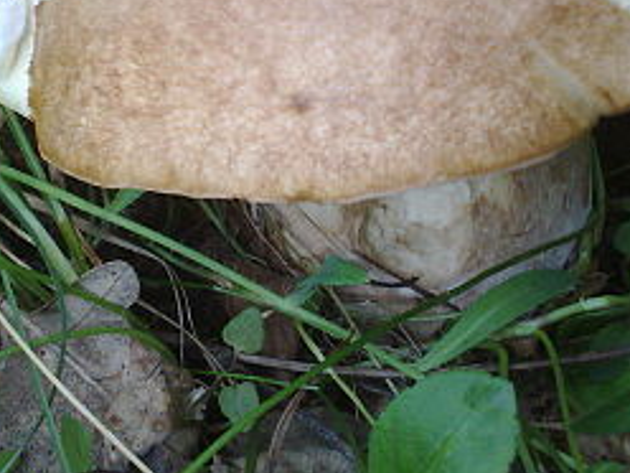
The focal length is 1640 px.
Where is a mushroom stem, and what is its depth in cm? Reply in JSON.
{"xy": [445, 230], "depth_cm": 29.6}
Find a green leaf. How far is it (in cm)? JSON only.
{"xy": [443, 453], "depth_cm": 26.8}
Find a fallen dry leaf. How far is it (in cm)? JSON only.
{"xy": [102, 392], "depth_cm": 30.7}
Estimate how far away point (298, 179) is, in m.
0.24
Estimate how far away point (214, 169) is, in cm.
24.5
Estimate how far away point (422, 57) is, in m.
0.24
